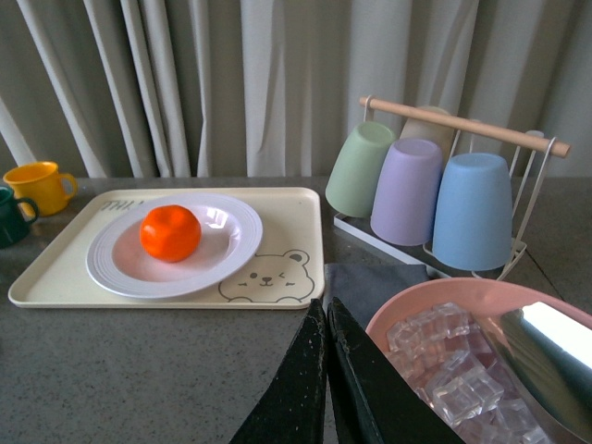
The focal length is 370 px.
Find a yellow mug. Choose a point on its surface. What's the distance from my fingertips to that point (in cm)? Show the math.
Where the fingertips would meet: at (325, 309), depth ≈ 10.0 cm
Yellow mug: at (38, 180), depth ≈ 56.9 cm
Ahead = object depth − fingertip depth = 56.9 − 10.0 = 46.9 cm
Right of the fingertips ≈ -41.0 cm
Down from the fingertips ≈ -9.4 cm
Total distance = √(ahead² + right² + down²) = √(46.9² + (-41.0)² + (-9.4)²) = 63.0 cm
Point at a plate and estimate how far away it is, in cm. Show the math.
Position in the image: (120, 265)
Edges: (86, 264), (262, 227)
Apparent size = √((262 − 86)² + (264 − 227)²) = 180 px
Actual size ≈ 21.9 cm
Distance from the camera = focal length × actual size ÷ apparent size = 370 × 21.9 ÷ 180 = 45.0 cm
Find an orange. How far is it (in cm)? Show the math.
Position in the image: (169, 228)
Edges: (143, 219), (196, 245)
Apparent size = √((196 − 143)² + (245 − 219)²) = 59 px
Actual size ≈ 7.3 cm
Distance from the camera = focal length × actual size ÷ apparent size = 370 × 7.3 ÷ 59 = 45.8 cm
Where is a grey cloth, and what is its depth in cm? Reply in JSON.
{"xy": [363, 287], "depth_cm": 42.4}
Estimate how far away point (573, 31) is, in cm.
56.1
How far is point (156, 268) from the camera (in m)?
0.477
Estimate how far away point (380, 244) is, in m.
0.498
